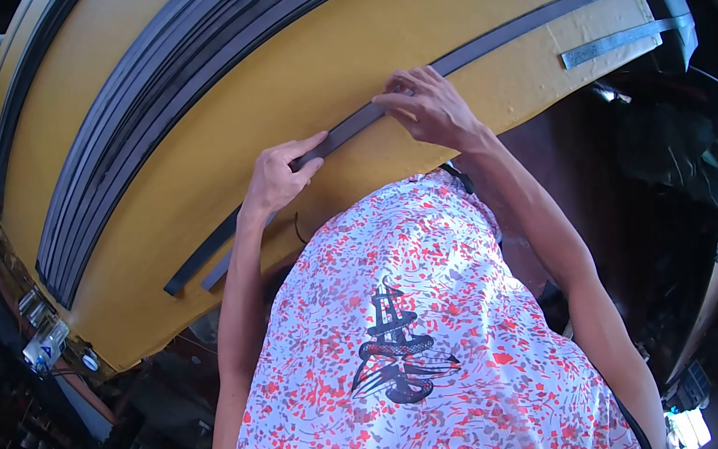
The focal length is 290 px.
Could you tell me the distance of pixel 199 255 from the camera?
1.661ft

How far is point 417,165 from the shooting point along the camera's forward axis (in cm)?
45.0

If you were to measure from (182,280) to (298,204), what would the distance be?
319mm

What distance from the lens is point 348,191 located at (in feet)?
1.520

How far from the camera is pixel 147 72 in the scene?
0.316 metres

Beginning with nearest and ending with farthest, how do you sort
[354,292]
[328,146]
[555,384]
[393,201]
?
[555,384], [354,292], [393,201], [328,146]

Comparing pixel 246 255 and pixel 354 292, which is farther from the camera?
pixel 246 255

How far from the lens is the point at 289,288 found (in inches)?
12.66

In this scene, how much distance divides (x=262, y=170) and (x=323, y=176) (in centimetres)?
11.2

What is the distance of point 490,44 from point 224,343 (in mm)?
589

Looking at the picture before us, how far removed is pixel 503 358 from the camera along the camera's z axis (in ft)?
0.573

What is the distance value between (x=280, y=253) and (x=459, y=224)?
12.27 inches

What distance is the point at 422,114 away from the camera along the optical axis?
13.30 inches

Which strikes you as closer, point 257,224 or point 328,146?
point 257,224

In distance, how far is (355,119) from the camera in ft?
1.350

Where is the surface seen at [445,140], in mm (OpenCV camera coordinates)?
(114, -111, 359)

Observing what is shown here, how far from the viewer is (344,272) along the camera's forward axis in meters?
0.292

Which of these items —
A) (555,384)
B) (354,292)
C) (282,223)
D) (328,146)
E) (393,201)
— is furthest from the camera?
(282,223)

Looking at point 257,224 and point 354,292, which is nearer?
point 354,292

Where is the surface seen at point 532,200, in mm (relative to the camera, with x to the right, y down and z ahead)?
(221, -34, 322)

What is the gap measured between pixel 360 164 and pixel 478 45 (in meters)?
0.275

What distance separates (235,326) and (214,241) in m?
0.217

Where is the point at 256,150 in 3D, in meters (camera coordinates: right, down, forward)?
(-0.163, -0.122, 0.436)
